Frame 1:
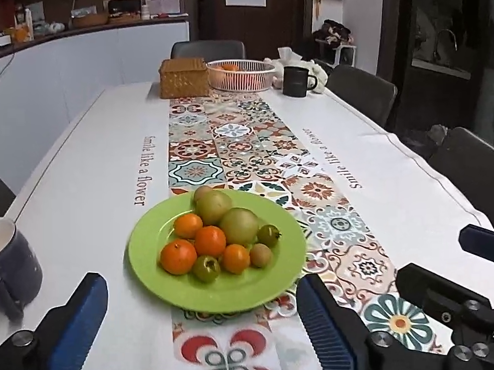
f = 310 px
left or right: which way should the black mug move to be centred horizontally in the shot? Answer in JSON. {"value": "right"}
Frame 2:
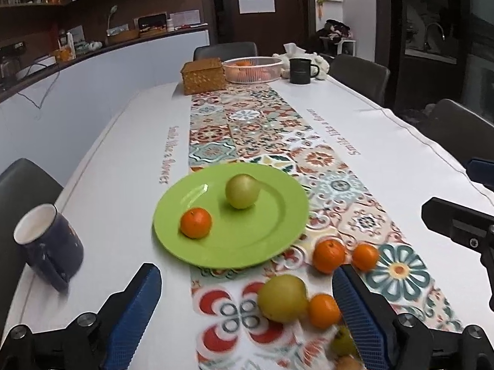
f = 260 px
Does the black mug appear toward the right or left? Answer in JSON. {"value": "left"}
